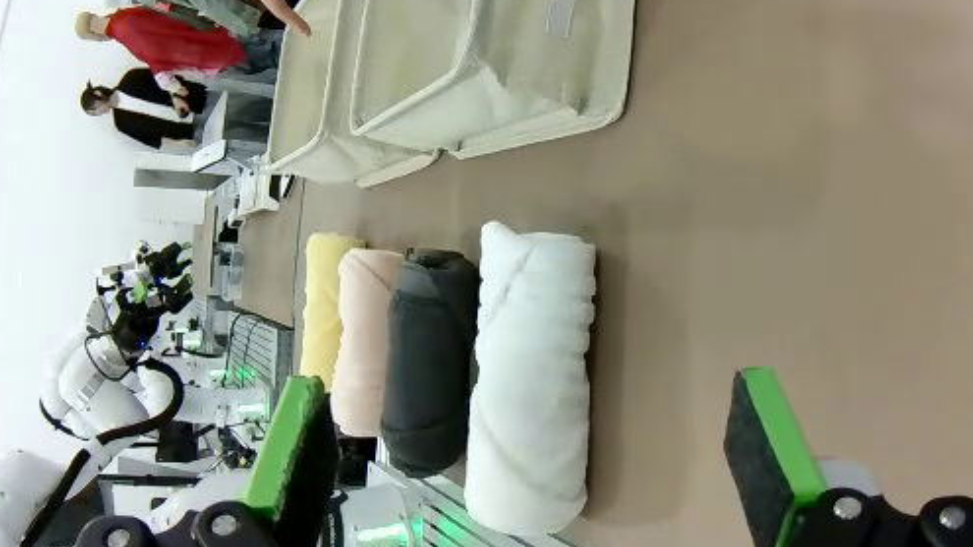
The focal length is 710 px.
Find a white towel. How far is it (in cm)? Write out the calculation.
Pixel: (531, 394)
Opposite edges: (523, 534), (542, 232)
Size in pixels = √((542 − 523)² + (534 − 232)²) = 303 px
Actual size ≈ 21.0 cm
Depth = focal length × actual size / size in pixels = 710 × 21.0 / 303 = 49.2 cm
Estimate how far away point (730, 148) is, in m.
0.42
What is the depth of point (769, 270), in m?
0.38
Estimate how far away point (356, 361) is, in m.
0.76
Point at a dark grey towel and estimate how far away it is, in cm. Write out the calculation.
Pixel: (435, 290)
Opposite edges: (420, 476), (438, 250)
Size in pixels = √((438 − 420)² + (476 − 250)²) = 227 px
Actual size ≈ 21.0 cm
Depth = focal length × actual size / size in pixels = 710 × 21.0 / 227 = 65.7 cm
